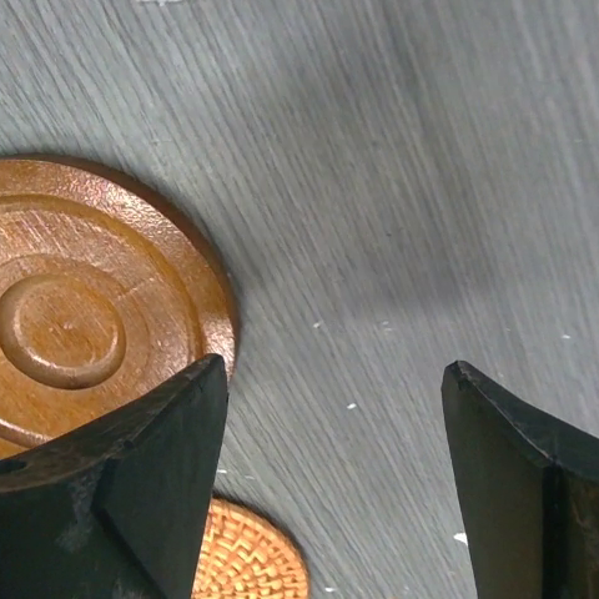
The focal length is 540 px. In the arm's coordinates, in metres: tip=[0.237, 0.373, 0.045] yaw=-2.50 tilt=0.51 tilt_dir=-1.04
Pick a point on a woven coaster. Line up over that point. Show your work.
Woven coaster: pixel (252, 568)
Going straight down, the gripper lands at: (328, 324)
Gap right in the picture ≈ -0.031 m
Gap up in the picture ≈ -0.107 m
Picture right, in the arm's axes = (cos(yaw), sin(yaw)) = (cos(-2.50), sin(-2.50)) = (-0.801, -0.598)
Picture up, in the arm's axes = (-sin(yaw), cos(yaw)) = (0.598, -0.801)
Move = gap right · picture right + gap up · picture up = -0.031 · (-0.801, -0.598) + (-0.107) · (0.598, -0.801) = (-0.039, 0.104) m
Target = tip + move = (0.237, 0.373) + (-0.039, 0.104) = (0.198, 0.477) m
Length of the move = √((-0.039)² + 0.104²) = 0.111 m
Lined up before the move (within 0.02 m)? 0.111 ≥ 0.02, so no
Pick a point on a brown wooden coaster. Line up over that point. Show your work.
Brown wooden coaster: pixel (51, 296)
Going straight down, the gripper lands at: (328, 324)
Gap right in the picture ≈ -0.085 m
Gap up in the picture ≈ 0.013 m
Picture right, in the arm's axes = (cos(yaw), sin(yaw)) = (cos(-2.50), sin(-2.50)) = (-0.801, -0.598)
Picture up, in the arm's axes = (-sin(yaw), cos(yaw)) = (0.598, -0.801)
Move = gap right · picture right + gap up · picture up = -0.085 · (-0.801, -0.598) + 0.013 · (0.598, -0.801) = (0.076, 0.040) m
Target = tip + move = (0.237, 0.373) + (0.076, 0.040) = (0.313, 0.413) m
Length of the move = √(0.076² + 0.040²) = 0.086 m
Lined up before the move (within 0.02 m)? 0.086 ≥ 0.02, so no
